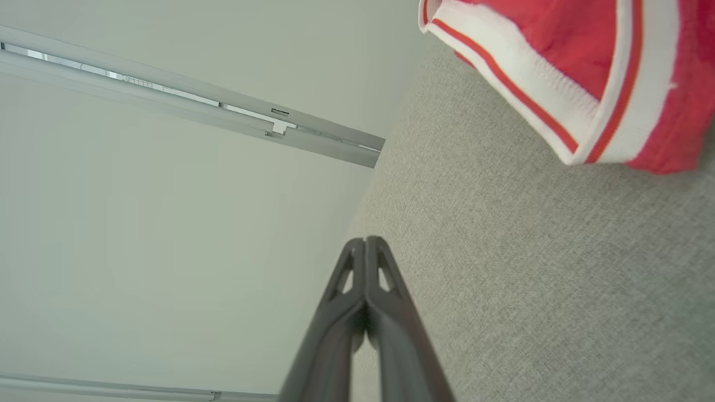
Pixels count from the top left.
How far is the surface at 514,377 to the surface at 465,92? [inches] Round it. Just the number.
8
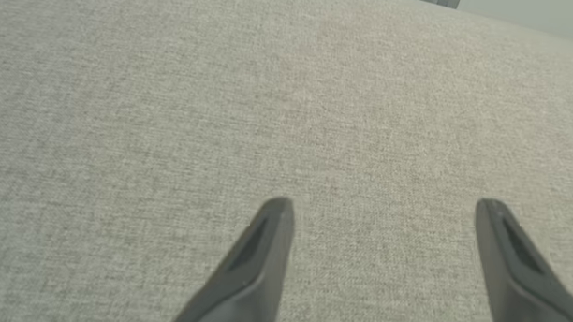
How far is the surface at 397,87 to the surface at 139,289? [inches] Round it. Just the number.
6
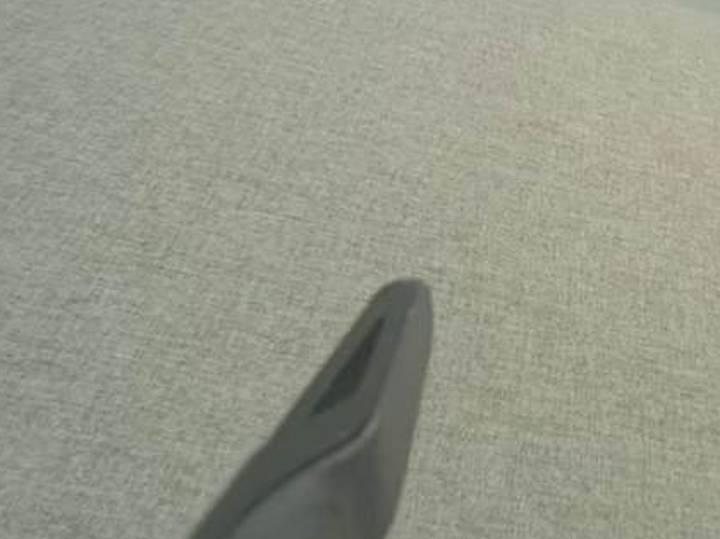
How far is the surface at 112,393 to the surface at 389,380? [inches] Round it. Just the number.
4
